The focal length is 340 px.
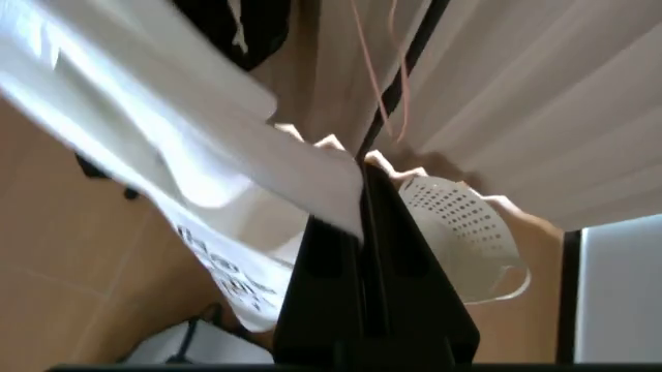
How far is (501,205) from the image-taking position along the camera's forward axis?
56.85 inches

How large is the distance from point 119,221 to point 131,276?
207 mm

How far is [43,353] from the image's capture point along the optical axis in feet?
3.321

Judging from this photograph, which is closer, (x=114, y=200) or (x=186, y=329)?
(x=186, y=329)

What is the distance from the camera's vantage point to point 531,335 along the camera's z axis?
127.0 centimetres

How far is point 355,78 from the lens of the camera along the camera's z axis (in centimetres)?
100.5

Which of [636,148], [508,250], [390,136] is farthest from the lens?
[390,136]

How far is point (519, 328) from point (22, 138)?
2.011 meters

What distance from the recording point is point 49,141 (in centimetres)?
126.3

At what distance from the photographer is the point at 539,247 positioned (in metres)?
1.417

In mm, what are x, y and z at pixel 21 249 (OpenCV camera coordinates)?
(-1038, 214, 1106)

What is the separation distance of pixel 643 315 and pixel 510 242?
440mm

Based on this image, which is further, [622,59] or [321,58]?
[321,58]

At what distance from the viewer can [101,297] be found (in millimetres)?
1101

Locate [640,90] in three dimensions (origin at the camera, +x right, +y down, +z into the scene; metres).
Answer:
(0.653, -0.202, 0.711)

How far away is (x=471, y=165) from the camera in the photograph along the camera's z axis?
123.1cm

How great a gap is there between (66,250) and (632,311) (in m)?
1.855

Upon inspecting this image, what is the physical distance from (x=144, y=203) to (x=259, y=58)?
818mm

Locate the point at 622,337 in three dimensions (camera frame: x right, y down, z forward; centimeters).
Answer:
(90.6, 47.5, 104.8)

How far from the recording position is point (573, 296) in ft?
4.196

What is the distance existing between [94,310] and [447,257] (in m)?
1.243

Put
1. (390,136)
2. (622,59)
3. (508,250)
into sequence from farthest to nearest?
(390,136) → (508,250) → (622,59)

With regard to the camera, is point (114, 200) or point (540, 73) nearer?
point (540, 73)
